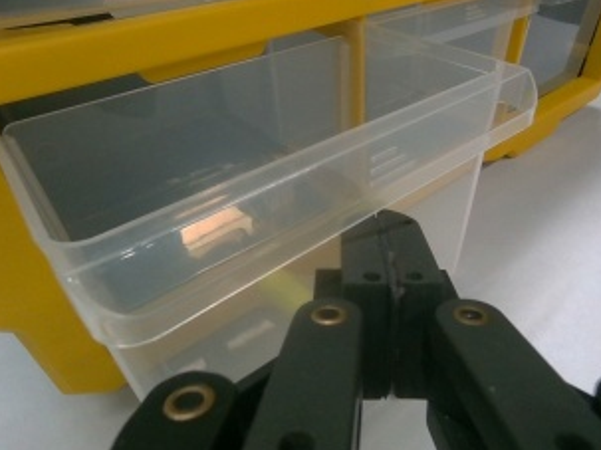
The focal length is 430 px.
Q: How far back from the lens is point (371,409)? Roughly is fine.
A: 6 in
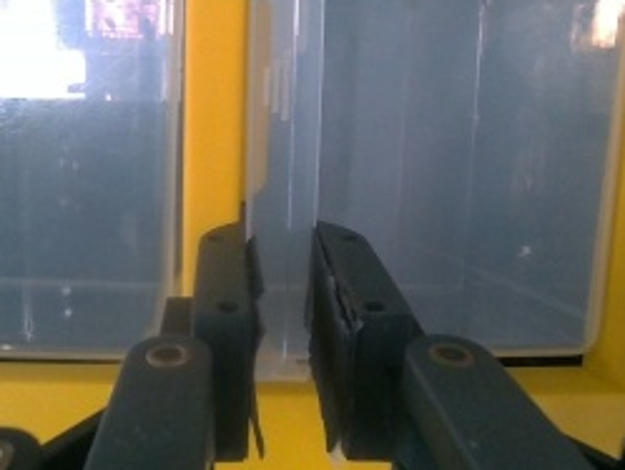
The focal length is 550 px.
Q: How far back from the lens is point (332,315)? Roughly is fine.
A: 3 in
